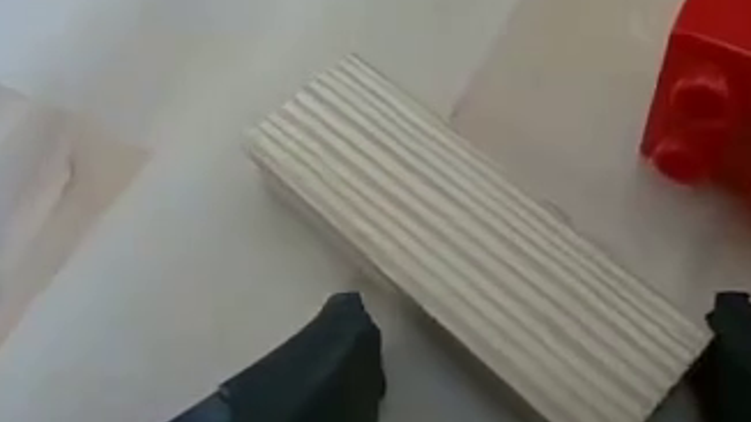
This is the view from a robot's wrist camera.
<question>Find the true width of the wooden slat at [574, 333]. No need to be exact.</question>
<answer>2 cm</answer>
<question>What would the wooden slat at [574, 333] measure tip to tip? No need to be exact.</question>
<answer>7 cm</answer>
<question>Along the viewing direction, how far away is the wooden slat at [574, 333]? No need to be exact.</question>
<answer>10 cm</answer>
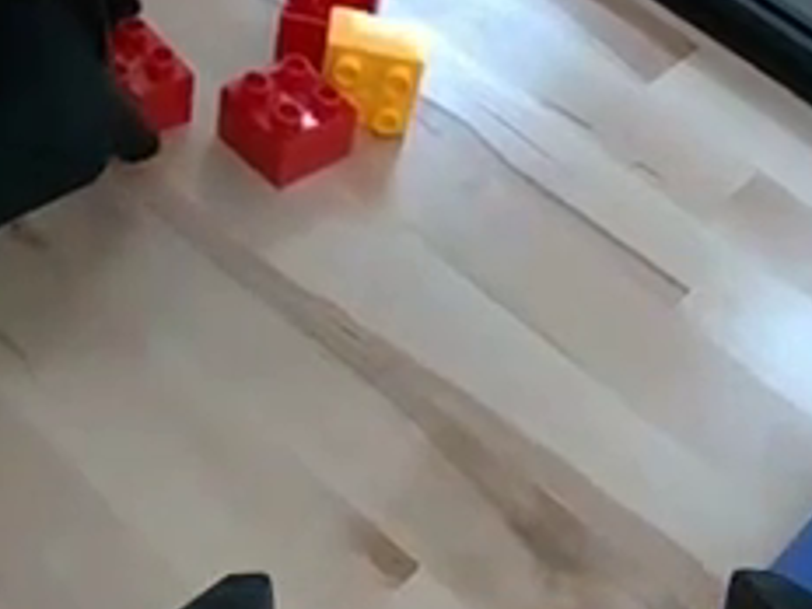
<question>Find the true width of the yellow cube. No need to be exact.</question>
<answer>3 cm</answer>
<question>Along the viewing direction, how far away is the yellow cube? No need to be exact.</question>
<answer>36 cm</answer>
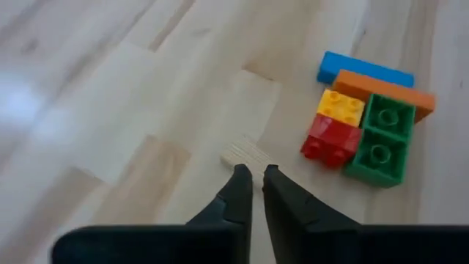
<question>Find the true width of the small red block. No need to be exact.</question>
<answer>3 cm</answer>
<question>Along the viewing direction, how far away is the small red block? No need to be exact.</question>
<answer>16 cm</answer>
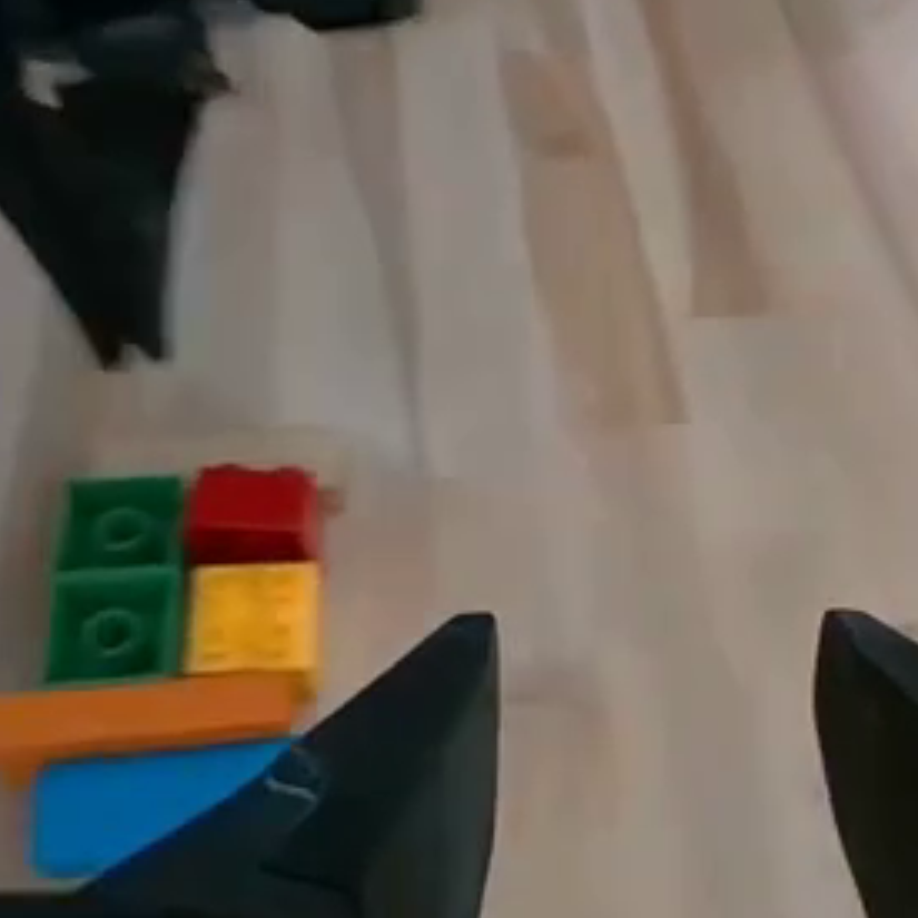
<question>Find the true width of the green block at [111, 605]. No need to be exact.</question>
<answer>3 cm</answer>
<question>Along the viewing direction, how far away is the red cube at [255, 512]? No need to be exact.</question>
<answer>29 cm</answer>
